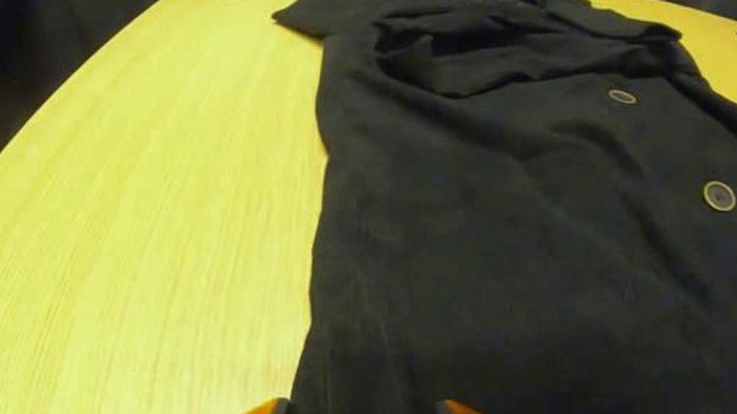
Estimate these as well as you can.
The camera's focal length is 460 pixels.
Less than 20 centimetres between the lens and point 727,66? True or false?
False.
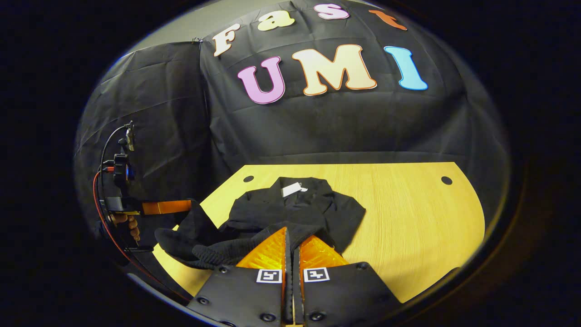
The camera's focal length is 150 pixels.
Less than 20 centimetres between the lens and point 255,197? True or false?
False.
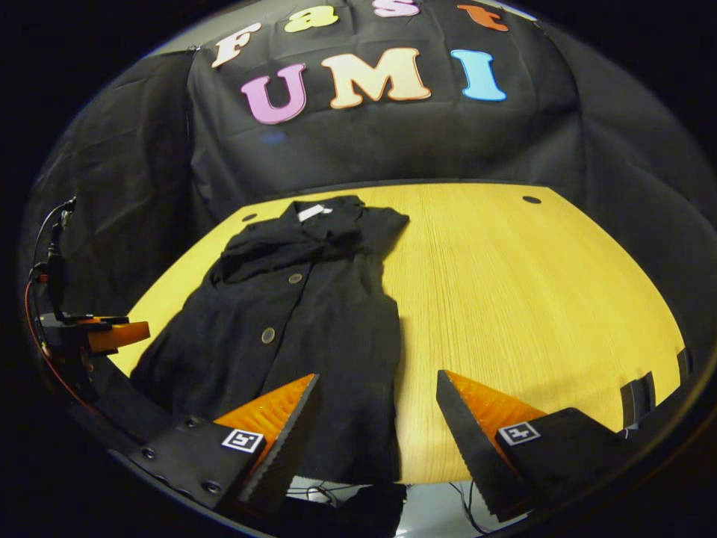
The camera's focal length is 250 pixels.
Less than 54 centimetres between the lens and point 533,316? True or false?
True.
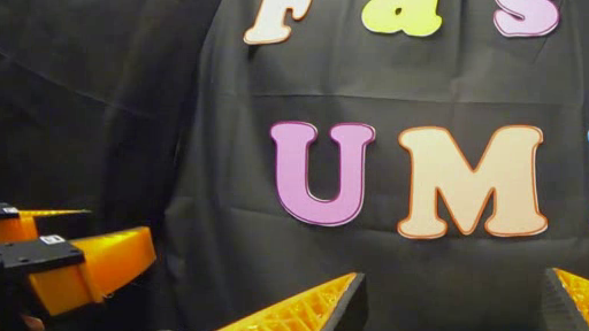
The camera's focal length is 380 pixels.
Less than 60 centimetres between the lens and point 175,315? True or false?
False.
